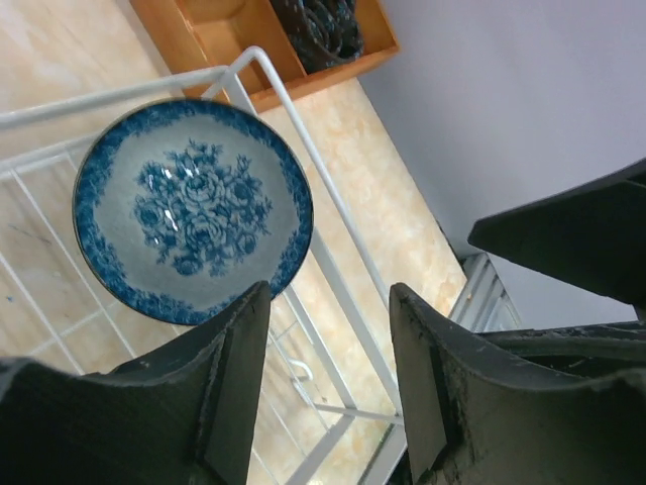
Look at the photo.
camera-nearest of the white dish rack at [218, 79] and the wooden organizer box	white dish rack
